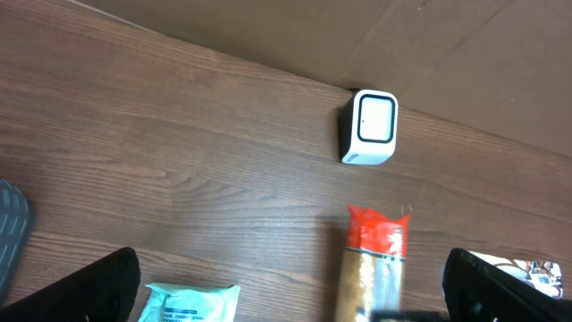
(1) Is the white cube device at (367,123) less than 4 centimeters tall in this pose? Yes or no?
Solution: no
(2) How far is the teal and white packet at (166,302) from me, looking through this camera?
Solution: approximately 40.2 centimeters
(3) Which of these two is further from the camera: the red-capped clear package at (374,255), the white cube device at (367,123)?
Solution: the white cube device
